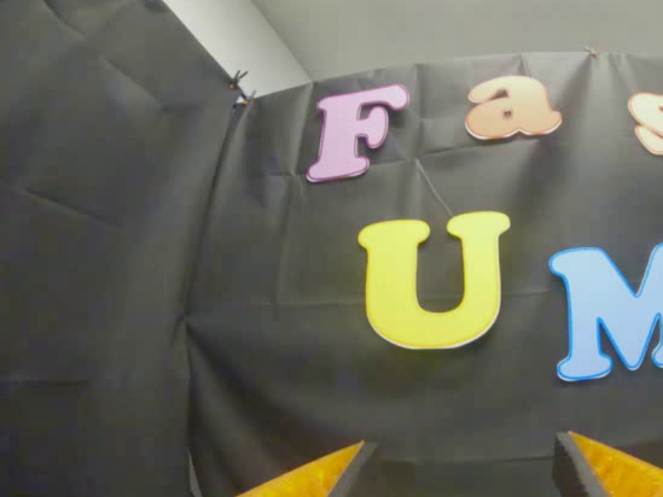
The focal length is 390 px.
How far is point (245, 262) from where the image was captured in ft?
3.414

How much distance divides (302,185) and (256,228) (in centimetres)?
19.0

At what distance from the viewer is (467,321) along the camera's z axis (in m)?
0.739

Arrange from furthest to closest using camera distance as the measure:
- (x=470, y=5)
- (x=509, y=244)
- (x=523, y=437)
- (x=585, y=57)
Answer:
1. (x=470, y=5)
2. (x=585, y=57)
3. (x=509, y=244)
4. (x=523, y=437)

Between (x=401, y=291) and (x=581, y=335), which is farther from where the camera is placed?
(x=401, y=291)

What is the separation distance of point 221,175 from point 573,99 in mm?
1109

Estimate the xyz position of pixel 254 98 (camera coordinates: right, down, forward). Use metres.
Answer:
(-0.343, -0.657, 1.407)

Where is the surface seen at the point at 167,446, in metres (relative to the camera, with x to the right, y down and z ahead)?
(-0.446, 0.511, 0.765)

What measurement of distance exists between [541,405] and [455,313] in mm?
286

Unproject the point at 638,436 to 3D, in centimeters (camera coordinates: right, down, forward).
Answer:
(57.6, 43.5, 49.7)

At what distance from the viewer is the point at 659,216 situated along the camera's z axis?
644 mm

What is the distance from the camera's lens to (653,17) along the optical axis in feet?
4.547

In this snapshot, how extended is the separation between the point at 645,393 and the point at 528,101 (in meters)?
0.915

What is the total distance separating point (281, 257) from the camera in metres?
1.016

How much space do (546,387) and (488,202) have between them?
498 mm

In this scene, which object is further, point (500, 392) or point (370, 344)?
point (370, 344)

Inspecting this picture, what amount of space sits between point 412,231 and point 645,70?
0.993m

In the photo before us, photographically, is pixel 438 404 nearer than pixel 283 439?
Yes

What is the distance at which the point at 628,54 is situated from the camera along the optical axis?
0.860 meters

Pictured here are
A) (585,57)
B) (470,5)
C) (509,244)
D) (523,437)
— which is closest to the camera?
(523,437)

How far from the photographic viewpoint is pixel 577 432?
564 millimetres

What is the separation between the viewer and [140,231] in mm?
909

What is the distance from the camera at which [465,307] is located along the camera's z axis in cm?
75.4
